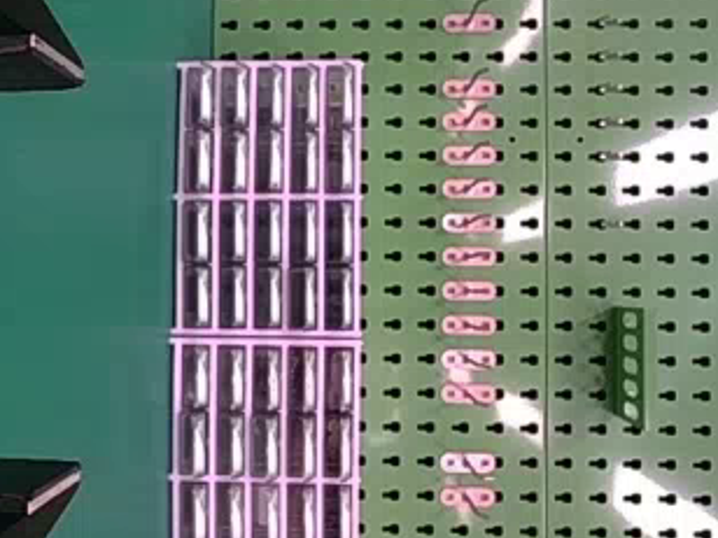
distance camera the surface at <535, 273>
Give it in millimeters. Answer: 755 mm
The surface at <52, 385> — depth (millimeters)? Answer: 340 mm
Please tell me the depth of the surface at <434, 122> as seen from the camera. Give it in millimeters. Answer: 769 mm
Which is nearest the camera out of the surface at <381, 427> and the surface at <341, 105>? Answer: The surface at <341, 105>
